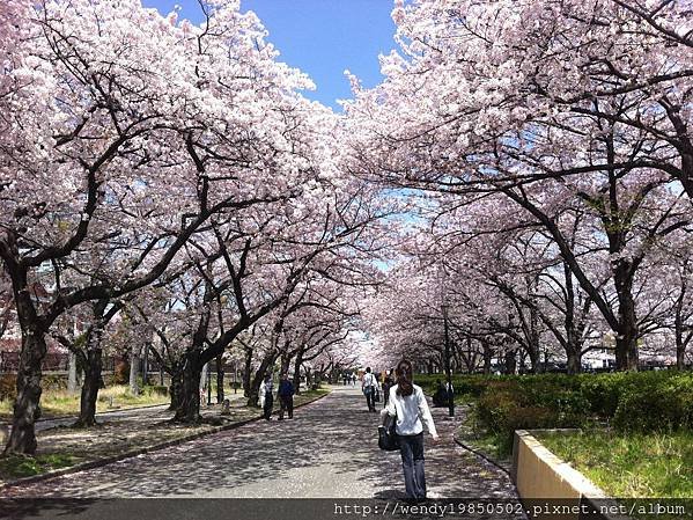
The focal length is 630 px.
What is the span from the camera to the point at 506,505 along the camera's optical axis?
763 centimetres

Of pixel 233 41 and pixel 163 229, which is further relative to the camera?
pixel 163 229

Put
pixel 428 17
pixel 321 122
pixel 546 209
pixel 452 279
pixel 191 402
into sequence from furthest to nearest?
pixel 452 279
pixel 191 402
pixel 546 209
pixel 321 122
pixel 428 17

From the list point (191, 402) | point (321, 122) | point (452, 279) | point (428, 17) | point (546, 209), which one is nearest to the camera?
point (428, 17)

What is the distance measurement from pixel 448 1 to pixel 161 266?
748 cm

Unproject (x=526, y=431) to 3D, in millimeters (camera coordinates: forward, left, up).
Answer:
(9698, -2785, -2641)

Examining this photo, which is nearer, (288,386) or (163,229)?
(163,229)

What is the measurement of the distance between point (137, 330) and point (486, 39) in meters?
18.4

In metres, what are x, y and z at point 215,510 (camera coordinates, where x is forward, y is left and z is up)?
(7.47, 1.55, -2.97)

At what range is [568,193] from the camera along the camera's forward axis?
17.3m

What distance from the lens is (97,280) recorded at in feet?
56.0

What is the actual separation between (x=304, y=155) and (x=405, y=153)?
2.66 meters

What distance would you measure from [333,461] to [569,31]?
8332mm

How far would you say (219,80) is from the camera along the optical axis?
12021mm

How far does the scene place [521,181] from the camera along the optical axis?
1292 centimetres

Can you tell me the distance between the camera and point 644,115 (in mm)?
15092

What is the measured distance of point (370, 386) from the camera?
2817cm

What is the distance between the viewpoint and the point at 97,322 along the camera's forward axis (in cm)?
1921

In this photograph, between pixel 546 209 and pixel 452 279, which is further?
pixel 452 279

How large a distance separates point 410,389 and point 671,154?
487 inches

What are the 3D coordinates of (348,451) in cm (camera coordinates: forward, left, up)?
(1339, -5, -407)

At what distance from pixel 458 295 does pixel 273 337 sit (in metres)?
10.5

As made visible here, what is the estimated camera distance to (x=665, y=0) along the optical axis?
8949 mm
